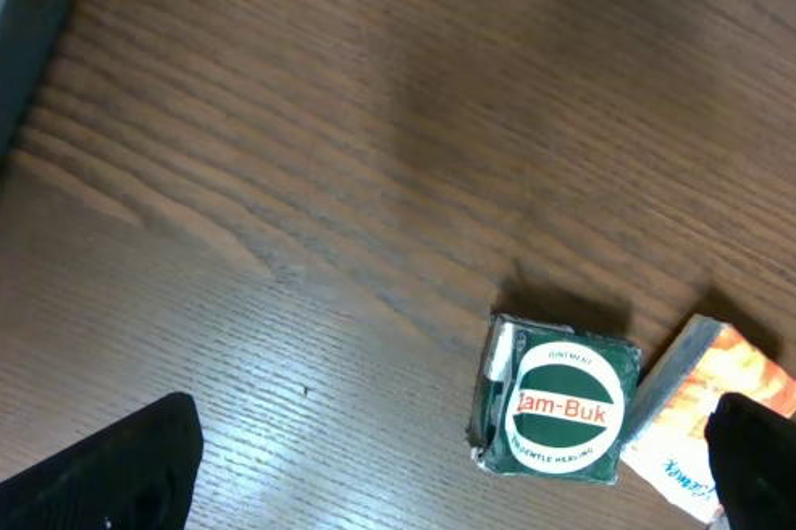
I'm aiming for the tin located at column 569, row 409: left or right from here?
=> Right.
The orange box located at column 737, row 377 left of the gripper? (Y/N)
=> N.
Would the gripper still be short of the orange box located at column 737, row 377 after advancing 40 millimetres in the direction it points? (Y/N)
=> Y.
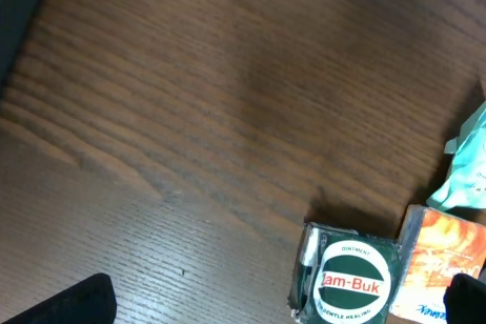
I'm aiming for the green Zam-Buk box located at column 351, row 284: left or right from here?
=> Right.
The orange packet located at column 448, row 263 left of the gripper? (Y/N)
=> N.
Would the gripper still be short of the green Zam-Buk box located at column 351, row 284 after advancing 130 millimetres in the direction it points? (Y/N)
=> N.
